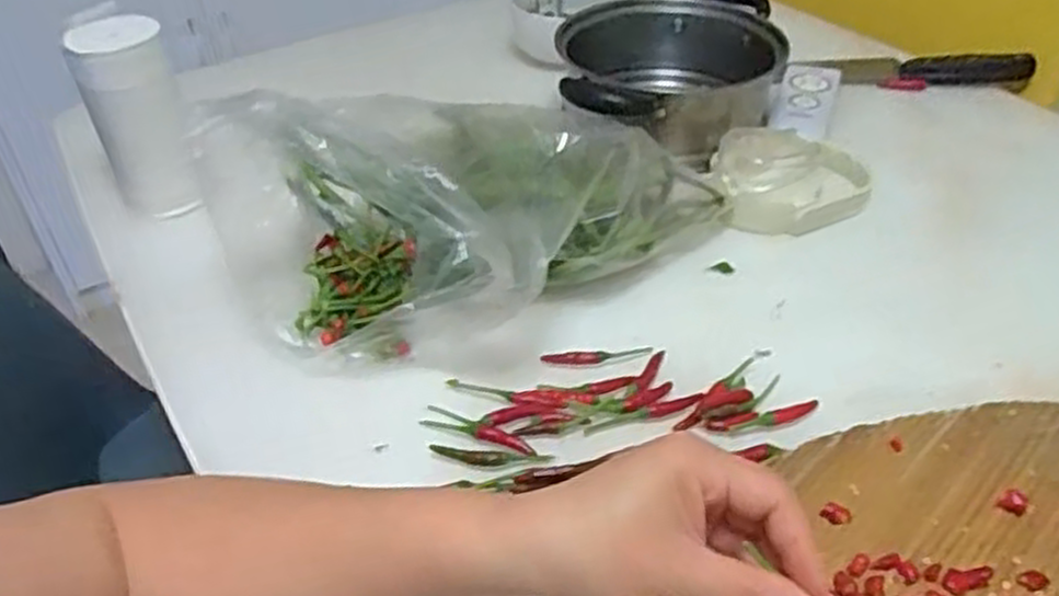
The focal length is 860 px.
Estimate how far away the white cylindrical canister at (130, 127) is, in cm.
67.5
